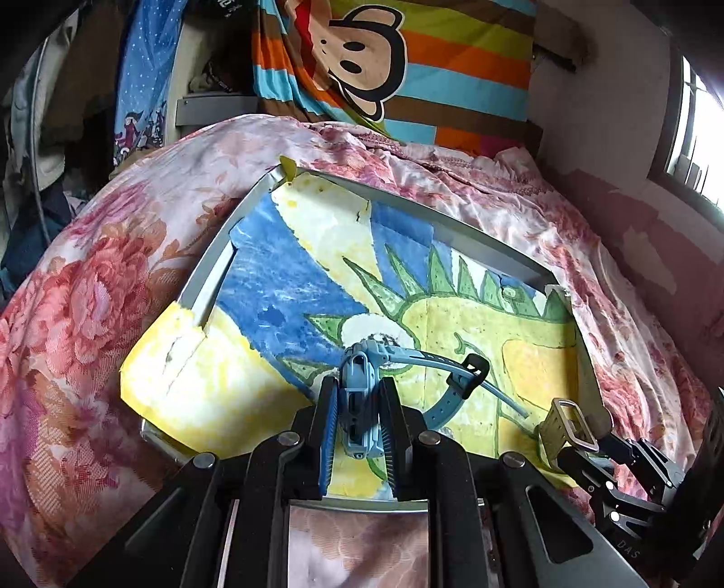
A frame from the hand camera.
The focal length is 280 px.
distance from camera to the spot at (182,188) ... 8.6 in
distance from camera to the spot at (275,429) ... 5.2 in
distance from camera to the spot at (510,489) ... 1.9 in
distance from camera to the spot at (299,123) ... 23.5 in
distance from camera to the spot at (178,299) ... 4.8 in
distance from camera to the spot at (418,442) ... 2.7 in
